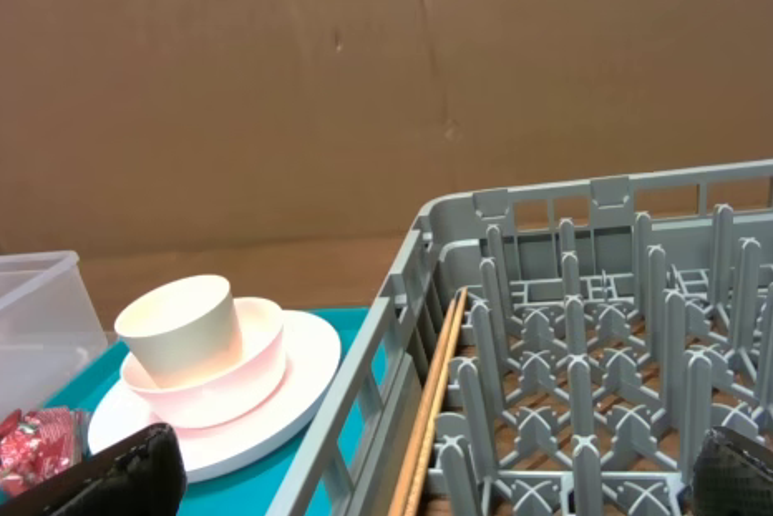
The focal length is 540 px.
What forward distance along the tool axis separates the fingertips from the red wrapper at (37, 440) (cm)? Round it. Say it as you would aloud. twenty-two centimetres
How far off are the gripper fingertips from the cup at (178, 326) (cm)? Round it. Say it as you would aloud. thirty-one centimetres
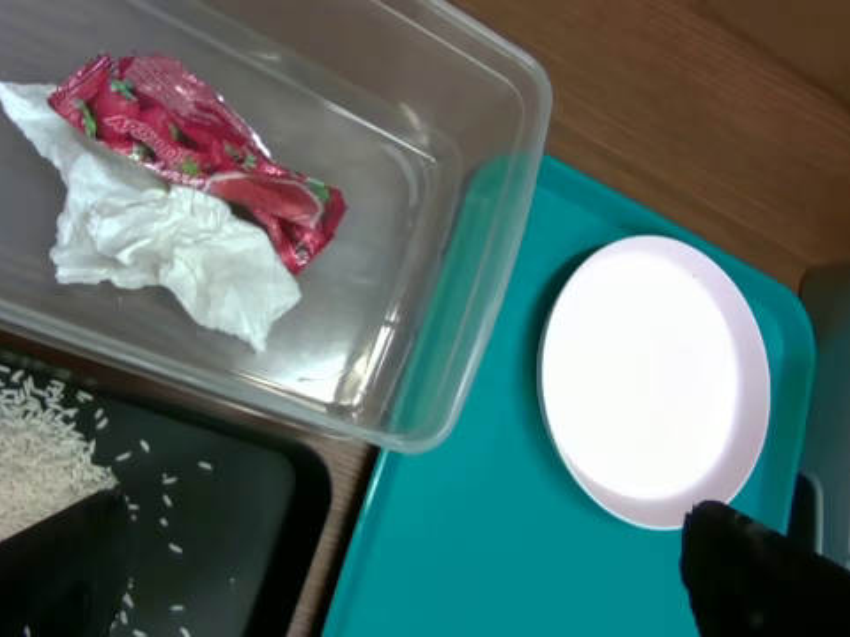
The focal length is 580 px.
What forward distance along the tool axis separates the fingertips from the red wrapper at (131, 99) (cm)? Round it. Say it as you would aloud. twenty centimetres
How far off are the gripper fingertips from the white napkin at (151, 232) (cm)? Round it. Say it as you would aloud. twenty-one centimetres
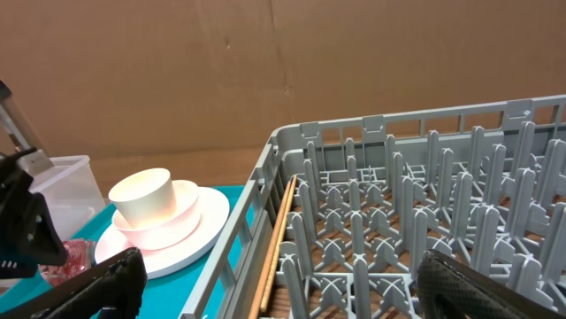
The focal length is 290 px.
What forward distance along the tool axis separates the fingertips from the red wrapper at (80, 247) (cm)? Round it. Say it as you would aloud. twenty-three centimetres
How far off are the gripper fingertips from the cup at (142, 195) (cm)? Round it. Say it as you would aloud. thirty-one centimetres
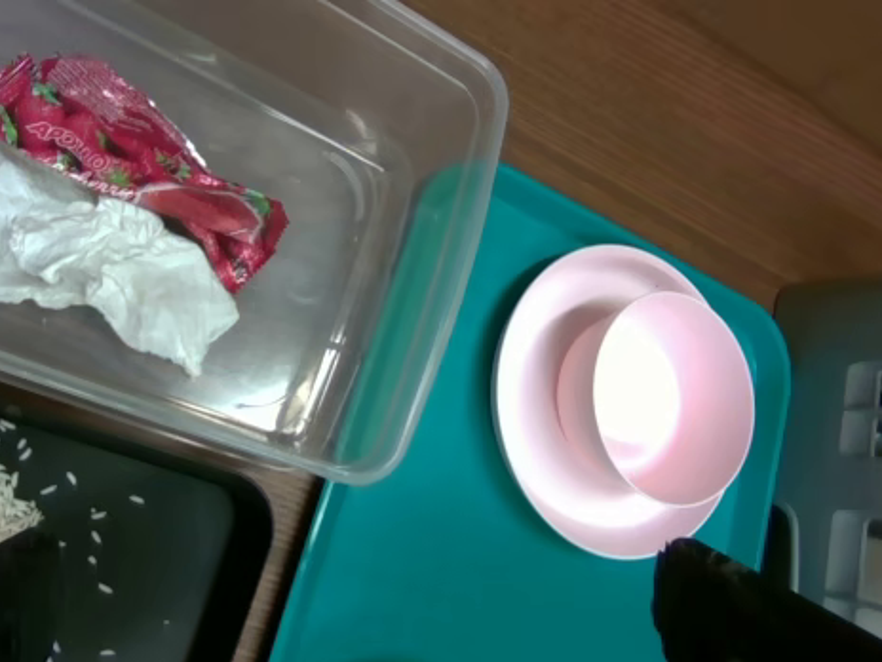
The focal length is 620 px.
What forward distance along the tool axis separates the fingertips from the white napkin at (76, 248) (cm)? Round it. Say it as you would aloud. eighteen centimetres
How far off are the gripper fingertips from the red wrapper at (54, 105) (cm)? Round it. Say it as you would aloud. twenty-four centimetres
